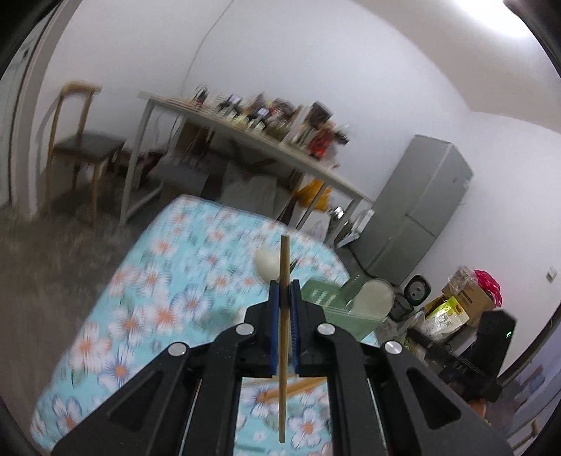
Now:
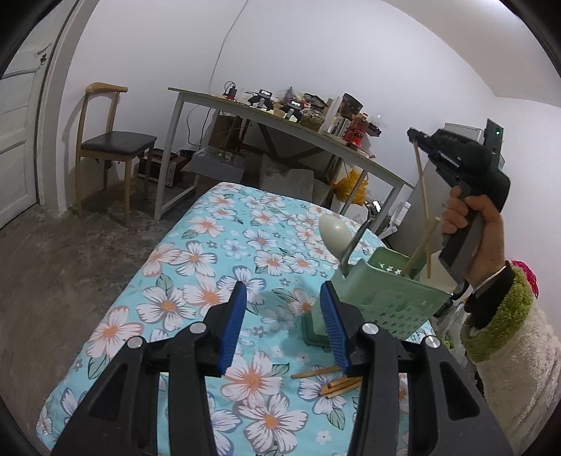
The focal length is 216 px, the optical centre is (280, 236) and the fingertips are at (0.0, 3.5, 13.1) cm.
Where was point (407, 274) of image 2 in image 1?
[340, 301]
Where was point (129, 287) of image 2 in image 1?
[98, 305]
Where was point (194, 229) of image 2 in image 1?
[152, 251]
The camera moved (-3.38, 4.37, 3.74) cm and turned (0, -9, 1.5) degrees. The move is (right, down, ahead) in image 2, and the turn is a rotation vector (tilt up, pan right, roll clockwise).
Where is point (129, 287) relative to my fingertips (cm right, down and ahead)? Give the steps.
In image 1: (98, 305)
Lens distortion: too large to triangulate
Estimated depth ~ 21.9 cm
Right of the camera ~ -19.1 cm
Down from the camera ~ 6.5 cm
From the fingertips = (right, down, depth) - fingertips = (-19.1, 6.5, 21.9) - (0.0, 3.5, 13.1) = (-19.1, 3.0, 8.8) cm
Is that point where the fingertips would close? no
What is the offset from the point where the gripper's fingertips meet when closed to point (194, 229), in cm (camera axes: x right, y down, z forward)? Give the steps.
In image 1: (152, 251)
Lens distortion: too large to triangulate
Estimated depth ~ 35.0 cm
Right of the camera ~ -14.8 cm
Down from the camera ~ -1.1 cm
From the fingertips = (right, down, depth) - fingertips = (-14.8, -1.1, 35.0) - (0.0, 3.5, 13.1) = (-14.8, -4.6, 21.9) cm
Is that point where the fingertips would close? no
